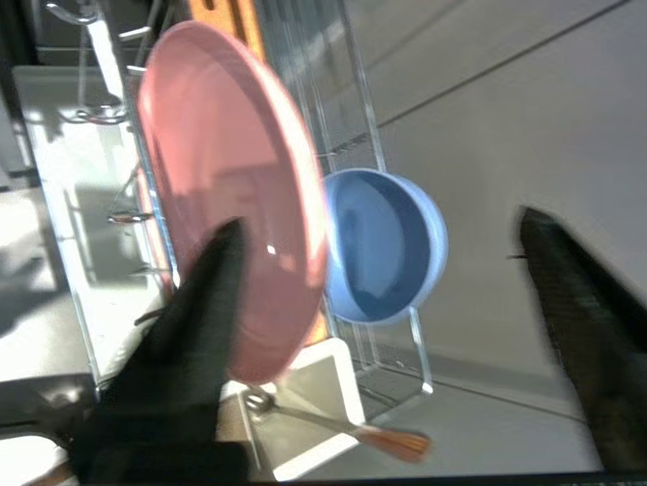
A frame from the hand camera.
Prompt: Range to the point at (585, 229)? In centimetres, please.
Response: Maybe 30.6 cm.

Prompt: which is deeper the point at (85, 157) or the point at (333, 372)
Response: The point at (85, 157) is further away.

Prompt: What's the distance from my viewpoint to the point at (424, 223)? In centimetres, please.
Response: About 29.6 cm from the camera.

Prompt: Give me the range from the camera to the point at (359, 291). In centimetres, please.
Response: It's about 34.0 cm away.

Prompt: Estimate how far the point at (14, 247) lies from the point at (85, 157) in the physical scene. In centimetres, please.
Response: Just about 22.5 cm.

